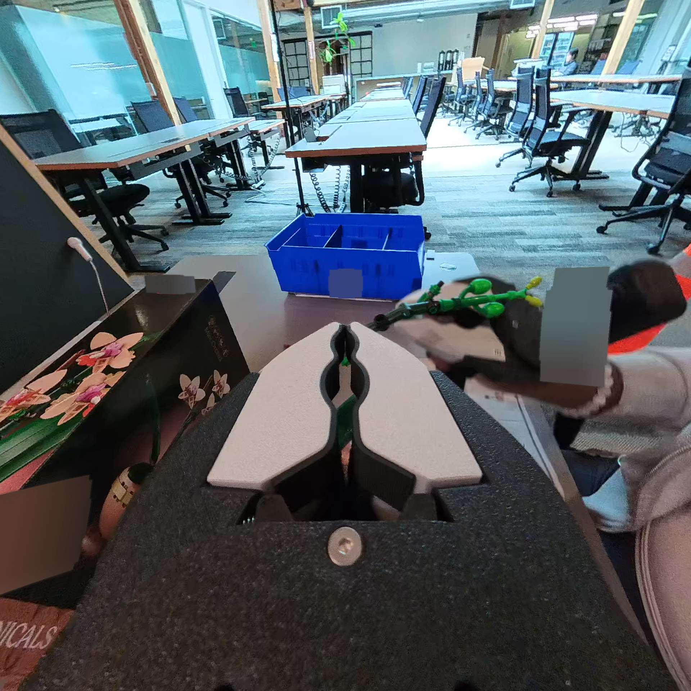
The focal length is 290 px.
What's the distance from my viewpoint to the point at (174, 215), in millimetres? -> Around 3271 mm.
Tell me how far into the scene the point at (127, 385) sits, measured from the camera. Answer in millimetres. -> Around 195 mm.
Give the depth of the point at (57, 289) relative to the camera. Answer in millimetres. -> Around 261 mm.
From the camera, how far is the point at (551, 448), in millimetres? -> Around 330 mm.
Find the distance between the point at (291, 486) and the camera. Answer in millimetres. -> Around 67 mm.
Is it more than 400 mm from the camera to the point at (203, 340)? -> No.
